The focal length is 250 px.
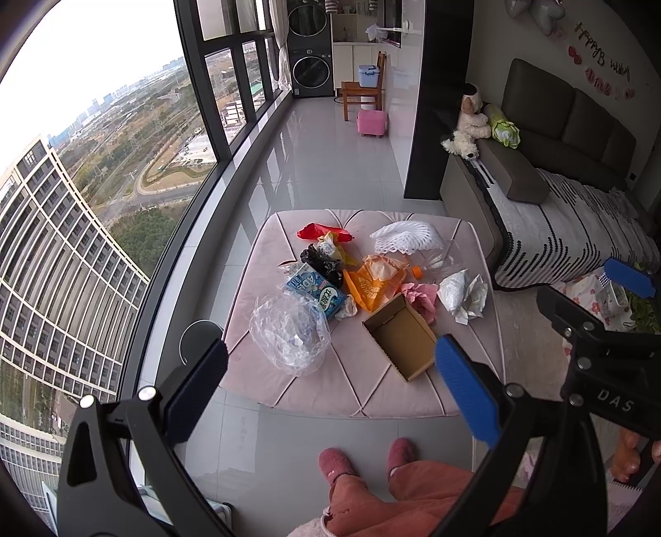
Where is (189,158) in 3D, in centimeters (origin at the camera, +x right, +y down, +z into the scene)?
(-97.5, -74.6, 140.3)

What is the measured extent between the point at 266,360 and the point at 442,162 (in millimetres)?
1453

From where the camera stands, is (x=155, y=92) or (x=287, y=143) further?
(x=287, y=143)

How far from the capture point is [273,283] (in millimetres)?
521

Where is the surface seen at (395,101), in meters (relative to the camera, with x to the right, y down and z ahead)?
(0.454, -1.241, 1.565)

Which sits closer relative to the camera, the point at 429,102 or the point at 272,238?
the point at 272,238

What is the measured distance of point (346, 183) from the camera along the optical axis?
174.7cm

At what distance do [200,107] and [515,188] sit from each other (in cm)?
189.1

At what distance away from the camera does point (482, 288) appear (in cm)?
47.9

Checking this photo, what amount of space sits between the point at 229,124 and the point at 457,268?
2202 mm

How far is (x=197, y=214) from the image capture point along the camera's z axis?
1315 millimetres

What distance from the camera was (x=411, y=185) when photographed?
5.002 ft

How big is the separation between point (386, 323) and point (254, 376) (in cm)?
25.9

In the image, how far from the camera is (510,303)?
115.0 centimetres

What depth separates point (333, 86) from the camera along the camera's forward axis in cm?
282.3

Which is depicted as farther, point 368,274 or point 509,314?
point 509,314

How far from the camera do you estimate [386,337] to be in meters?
0.45
